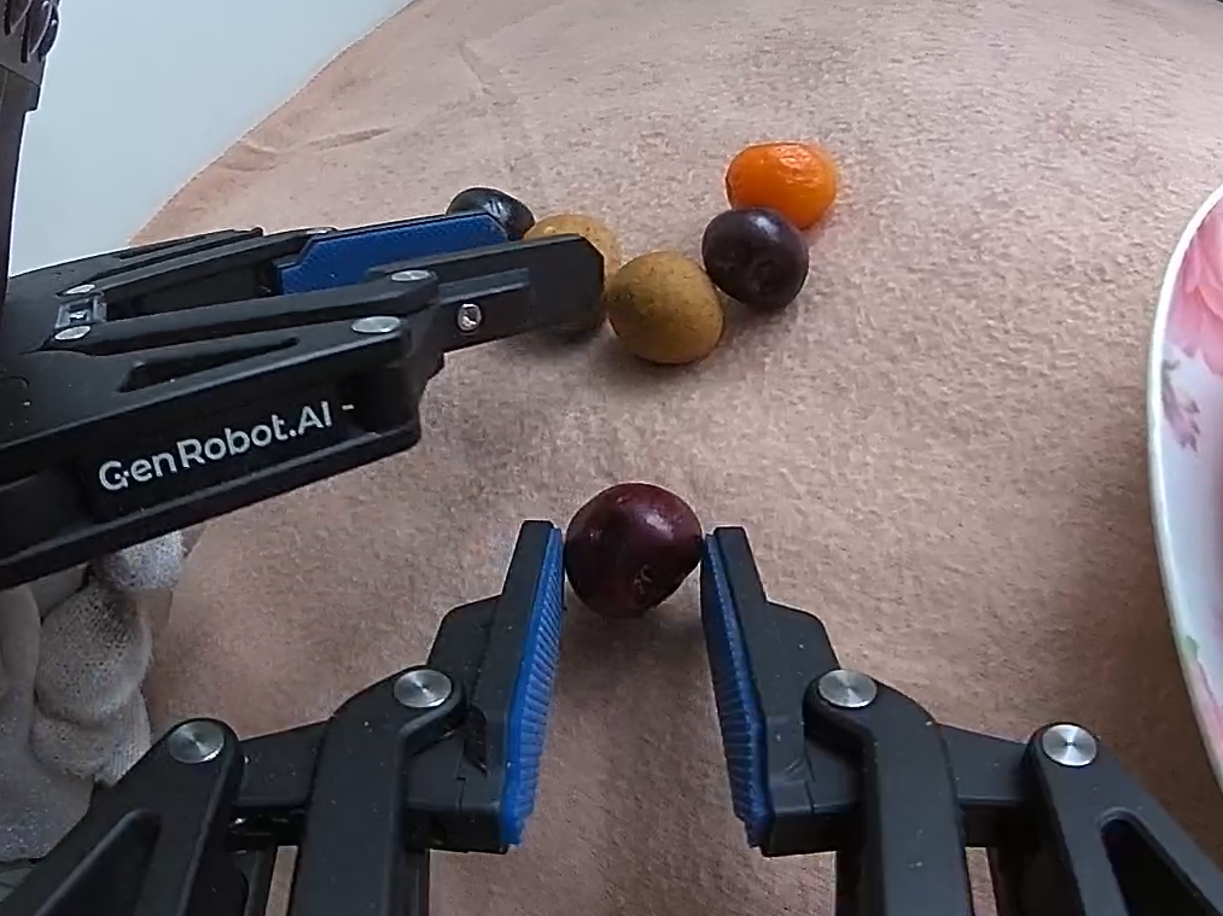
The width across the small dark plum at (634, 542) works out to 0.024 m.
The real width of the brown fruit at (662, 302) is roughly 0.026 m.
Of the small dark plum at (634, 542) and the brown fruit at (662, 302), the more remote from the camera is the brown fruit.
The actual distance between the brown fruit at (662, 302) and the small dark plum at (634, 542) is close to 0.062 m.
